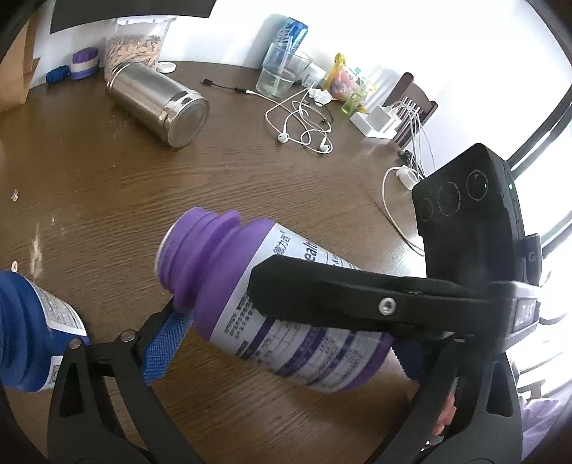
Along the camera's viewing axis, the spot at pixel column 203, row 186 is 21 centimetres out.
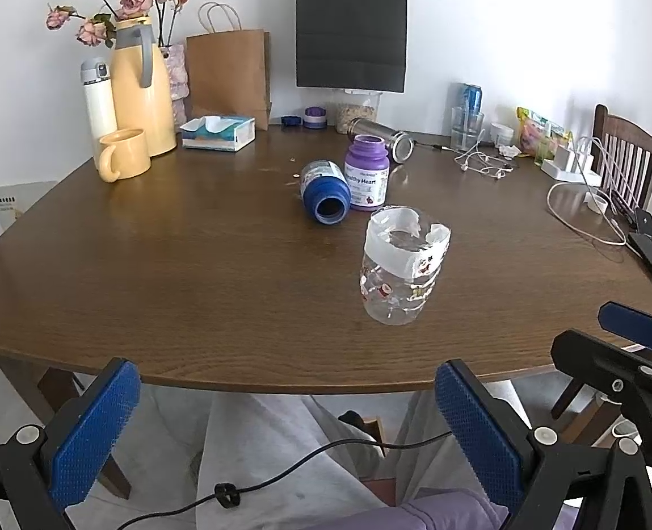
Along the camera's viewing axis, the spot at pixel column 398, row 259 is 27 centimetres out.
